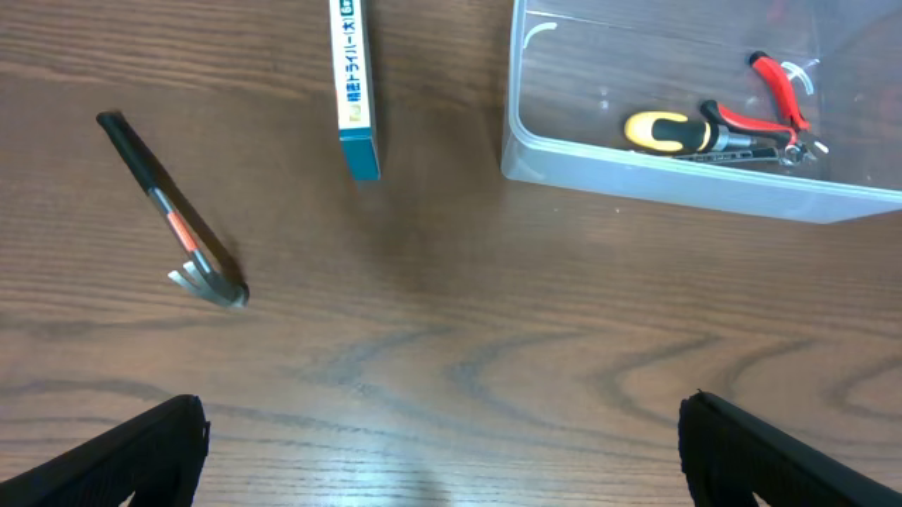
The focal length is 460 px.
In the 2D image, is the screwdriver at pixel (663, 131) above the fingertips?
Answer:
Yes.
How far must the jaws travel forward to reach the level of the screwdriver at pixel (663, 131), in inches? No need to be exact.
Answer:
~12 inches.
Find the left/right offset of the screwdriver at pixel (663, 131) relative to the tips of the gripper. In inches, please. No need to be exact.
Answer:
6 inches to the right.
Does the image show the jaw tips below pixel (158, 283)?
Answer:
Yes.
